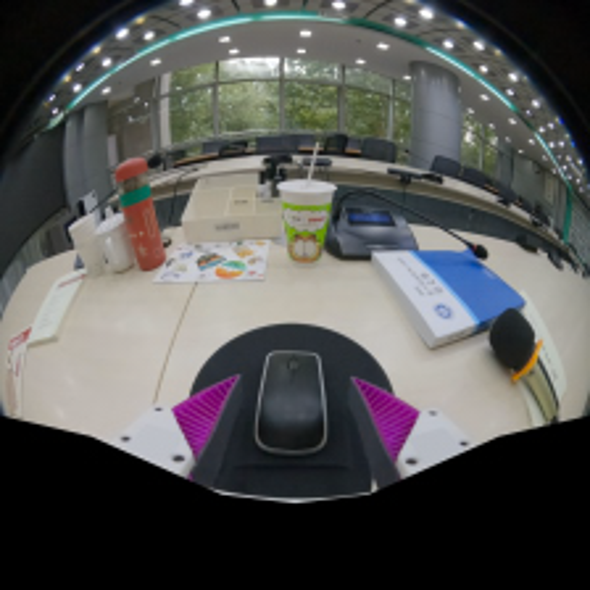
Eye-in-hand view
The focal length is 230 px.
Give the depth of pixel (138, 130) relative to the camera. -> around 10.0 ft
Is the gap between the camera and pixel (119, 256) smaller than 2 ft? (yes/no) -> yes
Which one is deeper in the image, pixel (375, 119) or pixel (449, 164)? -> pixel (375, 119)
